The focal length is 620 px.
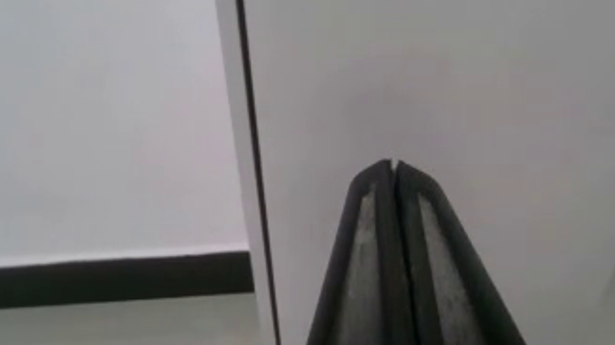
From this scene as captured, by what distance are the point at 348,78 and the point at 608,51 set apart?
0.507 ft

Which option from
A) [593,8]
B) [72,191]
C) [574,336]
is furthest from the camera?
[72,191]

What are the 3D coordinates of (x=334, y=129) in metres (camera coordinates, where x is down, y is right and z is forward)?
(-0.026, 0.017, 0.379)

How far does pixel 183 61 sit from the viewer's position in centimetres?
70.0

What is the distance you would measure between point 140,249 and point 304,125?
563 millimetres

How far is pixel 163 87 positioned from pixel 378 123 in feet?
1.330

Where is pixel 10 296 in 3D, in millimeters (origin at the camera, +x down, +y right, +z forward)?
(179, -422, 896)

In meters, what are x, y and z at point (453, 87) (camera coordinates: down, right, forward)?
(-0.050, 0.087, 0.367)

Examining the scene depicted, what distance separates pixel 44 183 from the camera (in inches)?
31.42

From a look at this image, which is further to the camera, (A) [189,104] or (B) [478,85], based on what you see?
(A) [189,104]

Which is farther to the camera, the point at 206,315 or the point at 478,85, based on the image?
the point at 206,315

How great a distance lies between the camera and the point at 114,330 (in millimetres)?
876

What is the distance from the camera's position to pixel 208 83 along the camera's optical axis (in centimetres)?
72.0

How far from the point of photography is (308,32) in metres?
0.339

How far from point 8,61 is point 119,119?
5.04 inches

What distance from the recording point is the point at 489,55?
1.165 feet

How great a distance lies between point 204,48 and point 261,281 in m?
0.332

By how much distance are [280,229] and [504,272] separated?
0.182 m

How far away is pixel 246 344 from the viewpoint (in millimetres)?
854

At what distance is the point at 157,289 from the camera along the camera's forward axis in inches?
35.53

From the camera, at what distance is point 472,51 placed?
0.353 metres

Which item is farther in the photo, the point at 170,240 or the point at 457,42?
the point at 170,240

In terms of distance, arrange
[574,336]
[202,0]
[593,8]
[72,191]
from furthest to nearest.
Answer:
[72,191] → [202,0] → [574,336] → [593,8]
